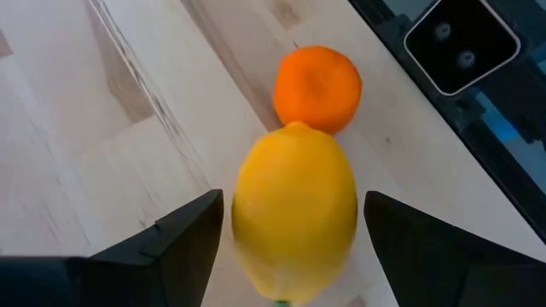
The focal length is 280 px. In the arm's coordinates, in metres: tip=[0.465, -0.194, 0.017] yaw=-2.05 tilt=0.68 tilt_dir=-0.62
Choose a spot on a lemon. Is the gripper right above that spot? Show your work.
Lemon: pixel (293, 209)
Spot straight below the gripper: (300, 204)
Error right in the image ≈ -0.006 m
Error up in the image ≈ -0.004 m
Image right, in the arm's axes = (cos(yaw), sin(yaw)) = (cos(-2.05), sin(-2.05)) = (-0.461, -0.887)
Image up, in the arm's axes = (-sin(yaw), cos(yaw)) = (0.887, -0.461)
Move = error right × image right + error up × image up = -0.006 × (-0.461, -0.887) + (-0.004) × (0.887, -0.461) = (-0.001, 0.007) m
Goal = tip + move = (0.465, -0.194) + (-0.001, 0.007) = (0.464, -0.187) m
Length of the move = √((-0.001)² + 0.007²) = 0.007 m
Lined up (within 0.02 m)? 0.007 < 0.02, so yes
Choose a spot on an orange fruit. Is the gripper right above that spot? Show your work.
Orange fruit: pixel (317, 88)
Spot straight below the gripper: (300, 204)
Error right in the image ≈ 0.008 m
Error up in the image ≈ 0.049 m
Image right, in the arm's axes = (cos(yaw), sin(yaw)) = (cos(-2.05), sin(-2.05)) = (-0.461, -0.887)
Image up, in the arm's axes = (-sin(yaw), cos(yaw)) = (0.887, -0.461)
Move = error right × image right + error up × image up = 0.008 × (-0.461, -0.887) + 0.049 × (0.887, -0.461) = (0.040, -0.030) m
Goal = tip + move = (0.465, -0.194) + (0.040, -0.030) = (0.505, -0.224) m
Length of the move = √(0.040² + (-0.030)²) = 0.050 m
Lined up (within 0.02 m)? 0.050 ≥ 0.02, so no
